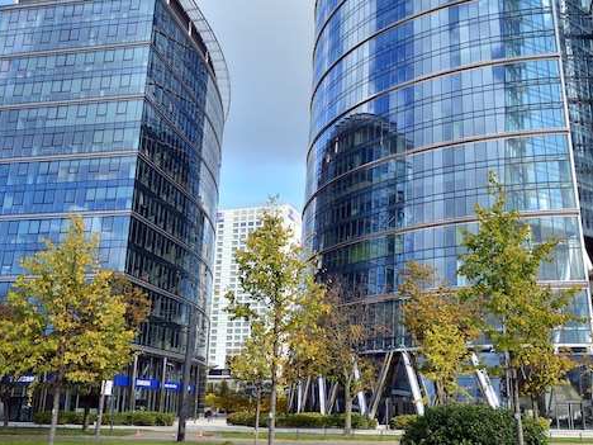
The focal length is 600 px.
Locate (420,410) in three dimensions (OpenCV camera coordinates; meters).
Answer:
(11.53, 17.49, 55.56)

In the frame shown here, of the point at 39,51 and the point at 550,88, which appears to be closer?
the point at 550,88

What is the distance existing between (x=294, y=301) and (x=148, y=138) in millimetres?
55389

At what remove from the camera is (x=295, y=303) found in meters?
24.1

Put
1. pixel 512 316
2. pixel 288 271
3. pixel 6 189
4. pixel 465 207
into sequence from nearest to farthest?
pixel 512 316, pixel 288 271, pixel 465 207, pixel 6 189

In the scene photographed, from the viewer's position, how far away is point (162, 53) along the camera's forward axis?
261 feet

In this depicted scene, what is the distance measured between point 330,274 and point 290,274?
164 ft

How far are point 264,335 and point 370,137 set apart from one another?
51.1 meters

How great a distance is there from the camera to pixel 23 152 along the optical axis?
74411mm

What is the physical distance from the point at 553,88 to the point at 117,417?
52.5 metres

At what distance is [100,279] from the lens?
24.8 metres

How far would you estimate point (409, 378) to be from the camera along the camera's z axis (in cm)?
5930

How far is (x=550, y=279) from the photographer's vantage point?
55.7 metres

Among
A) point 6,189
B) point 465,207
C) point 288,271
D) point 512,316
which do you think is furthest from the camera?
point 6,189

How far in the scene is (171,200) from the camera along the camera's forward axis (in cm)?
8061

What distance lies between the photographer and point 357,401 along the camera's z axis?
66.0m

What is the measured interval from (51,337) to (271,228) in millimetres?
9751

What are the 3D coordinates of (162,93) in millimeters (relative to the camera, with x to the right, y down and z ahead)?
(-17204, -16686, 78712)

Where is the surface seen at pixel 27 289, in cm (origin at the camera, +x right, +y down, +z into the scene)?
(-1072, 268, 2462)

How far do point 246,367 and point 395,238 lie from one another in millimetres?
42932

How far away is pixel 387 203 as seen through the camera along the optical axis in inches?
2662

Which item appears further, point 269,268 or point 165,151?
point 165,151

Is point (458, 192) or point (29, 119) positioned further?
point (29, 119)
